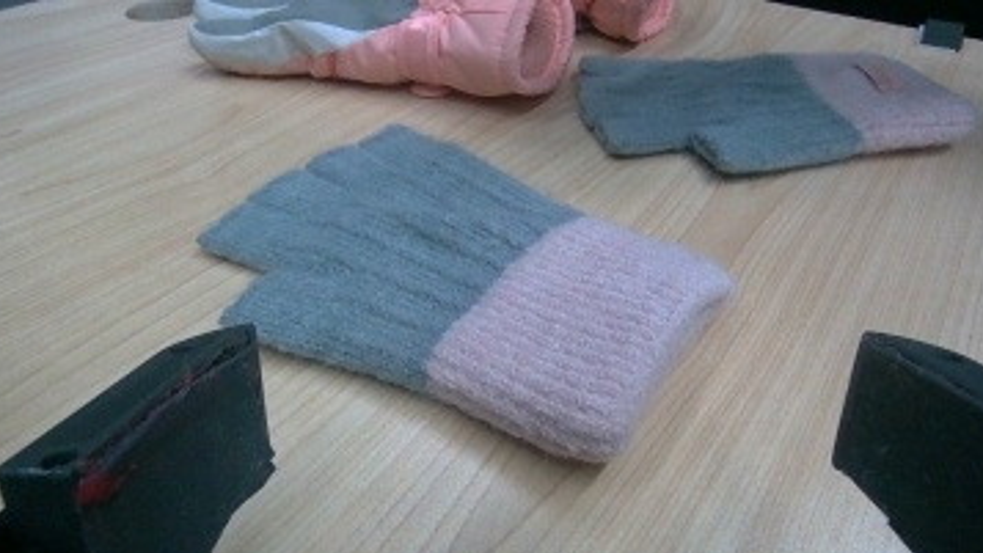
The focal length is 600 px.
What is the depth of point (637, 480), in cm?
14.0
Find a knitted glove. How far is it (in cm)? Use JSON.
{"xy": [769, 114], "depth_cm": 25.5}
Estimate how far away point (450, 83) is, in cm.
27.5
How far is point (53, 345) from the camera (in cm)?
17.1
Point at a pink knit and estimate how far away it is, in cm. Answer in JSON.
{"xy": [549, 364], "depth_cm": 14.4}
